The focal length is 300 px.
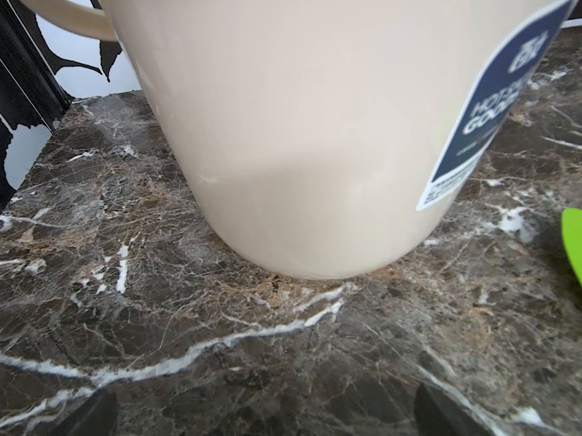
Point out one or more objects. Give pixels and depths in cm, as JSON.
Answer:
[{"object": "bucket", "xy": [304, 131], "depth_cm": 9.5}]

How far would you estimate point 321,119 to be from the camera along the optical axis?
0.301ft

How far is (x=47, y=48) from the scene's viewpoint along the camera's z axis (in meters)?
0.342

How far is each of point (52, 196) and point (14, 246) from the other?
0.052 meters

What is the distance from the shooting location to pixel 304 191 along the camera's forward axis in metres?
0.115

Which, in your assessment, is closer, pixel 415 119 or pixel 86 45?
pixel 415 119

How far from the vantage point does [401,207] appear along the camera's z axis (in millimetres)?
127

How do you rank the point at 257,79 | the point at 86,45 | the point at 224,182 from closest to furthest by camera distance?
the point at 257,79
the point at 224,182
the point at 86,45

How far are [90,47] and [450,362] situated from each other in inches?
18.27

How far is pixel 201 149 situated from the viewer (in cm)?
11.3

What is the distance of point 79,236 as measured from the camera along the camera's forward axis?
8.69 inches

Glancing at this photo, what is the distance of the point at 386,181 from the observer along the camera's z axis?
111 millimetres

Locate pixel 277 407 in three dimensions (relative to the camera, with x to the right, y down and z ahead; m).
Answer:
(-0.007, 0.088, 0.147)

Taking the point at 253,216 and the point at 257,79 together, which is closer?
the point at 257,79

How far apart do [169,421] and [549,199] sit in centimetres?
26.9

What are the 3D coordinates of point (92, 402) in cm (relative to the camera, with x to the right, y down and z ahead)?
(-5.6, 4.9, 7.8)

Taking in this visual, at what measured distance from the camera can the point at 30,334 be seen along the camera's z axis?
17.3 cm

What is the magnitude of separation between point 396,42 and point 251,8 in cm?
3.5
